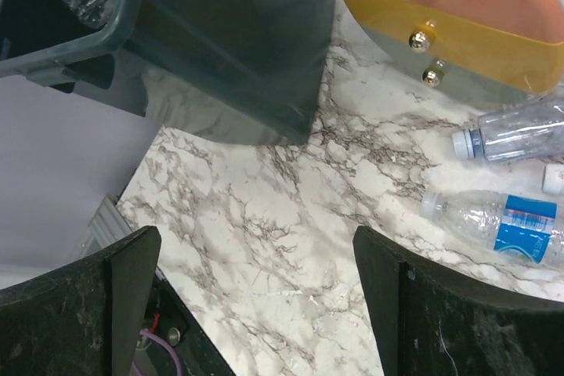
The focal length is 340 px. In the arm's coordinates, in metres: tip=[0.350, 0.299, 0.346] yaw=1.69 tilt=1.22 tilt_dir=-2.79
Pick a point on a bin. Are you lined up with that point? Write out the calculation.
Bin: at (206, 64)
Where the gripper would land if lowered straight down: (407, 265)
Error right in the image: about -0.106 m
Error up in the image: about 0.175 m
Image right, in the arm's axes = (cos(yaw), sin(yaw)) = (cos(1.69), sin(1.69)) = (-0.119, 0.993)
Image up, in the arm's axes = (-sin(yaw), cos(yaw)) = (-0.993, -0.119)
Move = error right * image right + error up * image up = -0.106 * (-0.119, 0.993) + 0.175 * (-0.993, -0.119) = (-0.161, -0.126) m
New position = tip + move = (0.350, 0.299) + (-0.161, -0.126) = (0.189, 0.173) m
Length of the move = sqrt((-0.161)^2 + (-0.126)^2) = 0.204 m
Lined up (within 0.02 m)? 0.204 >= 0.02, so no
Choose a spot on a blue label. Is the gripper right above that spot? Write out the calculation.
Blue label: at (529, 215)
Where the gripper would land if lowered straight down: (407, 265)
Error right in the image: about 0.126 m
Error up in the image: about 0.038 m
Image right, in the arm's axes = (cos(yaw), sin(yaw)) = (cos(1.69), sin(1.69)) = (-0.119, 0.993)
Image up, in the arm's axes = (-sin(yaw), cos(yaw)) = (-0.993, -0.119)
Move = error right * image right + error up * image up = 0.126 * (-0.119, 0.993) + 0.038 * (-0.993, -0.119) = (-0.053, 0.121) m
New position = tip + move = (0.350, 0.299) + (-0.053, 0.121) = (0.297, 0.420) m
Length of the move = sqrt((-0.053)^2 + 0.121^2) = 0.132 m
Lined up (within 0.02 m)? 0.132 >= 0.02, so no
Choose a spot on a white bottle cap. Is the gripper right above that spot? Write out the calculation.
White bottle cap: at (559, 172)
Where the gripper would land if lowered straight down: (407, 265)
Error right in the image: about 0.158 m
Error up in the image: about 0.079 m
Image right, in the arm's axes = (cos(yaw), sin(yaw)) = (cos(1.69), sin(1.69)) = (-0.119, 0.993)
Image up, in the arm's axes = (-sin(yaw), cos(yaw)) = (-0.993, -0.119)
Move = error right * image right + error up * image up = 0.158 * (-0.119, 0.993) + 0.079 * (-0.993, -0.119) = (-0.097, 0.147) m
New position = tip + move = (0.350, 0.299) + (-0.097, 0.147) = (0.253, 0.446) m
Length of the move = sqrt((-0.097)^2 + 0.147^2) = 0.176 m
Lined up (within 0.02 m)? 0.176 >= 0.02, so no
